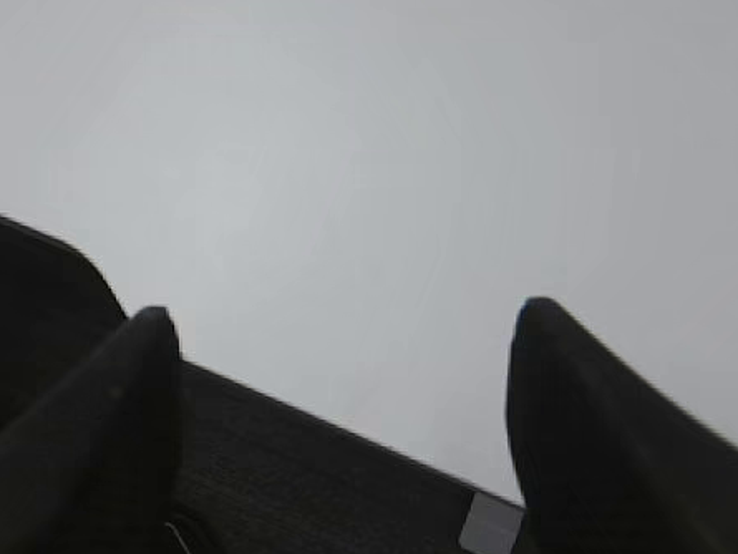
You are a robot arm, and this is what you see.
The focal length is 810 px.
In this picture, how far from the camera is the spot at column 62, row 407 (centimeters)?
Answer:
9.0 cm.
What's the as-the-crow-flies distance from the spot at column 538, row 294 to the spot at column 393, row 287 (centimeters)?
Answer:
5.8 cm.
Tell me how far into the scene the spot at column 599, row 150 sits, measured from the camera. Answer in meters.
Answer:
0.351 m.
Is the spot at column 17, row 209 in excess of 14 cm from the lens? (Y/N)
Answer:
Y.
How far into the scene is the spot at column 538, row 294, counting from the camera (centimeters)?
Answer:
33.2 cm.
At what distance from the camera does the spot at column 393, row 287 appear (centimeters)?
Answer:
33.0 cm.
